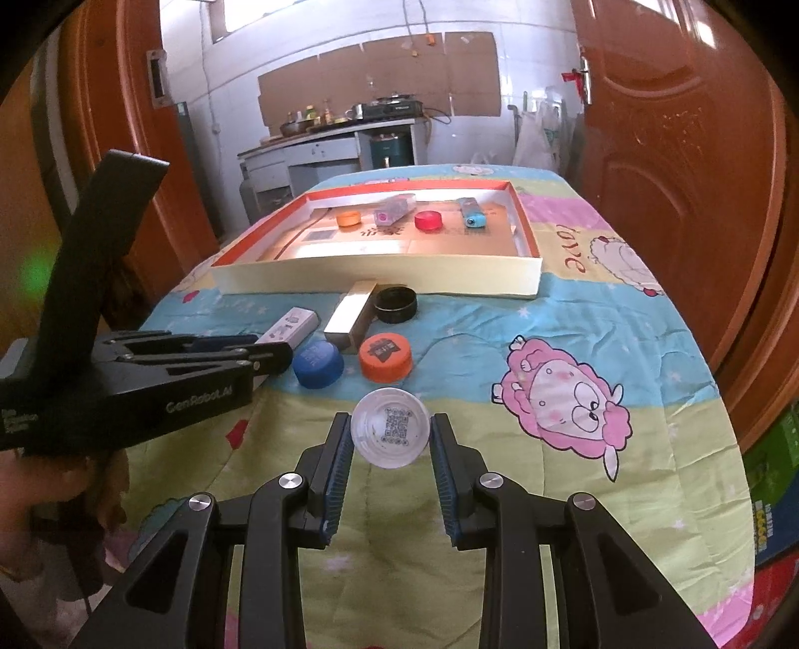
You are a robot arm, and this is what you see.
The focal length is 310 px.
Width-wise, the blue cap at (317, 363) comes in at 0.029 meters.
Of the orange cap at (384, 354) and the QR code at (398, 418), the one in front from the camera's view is the QR code.
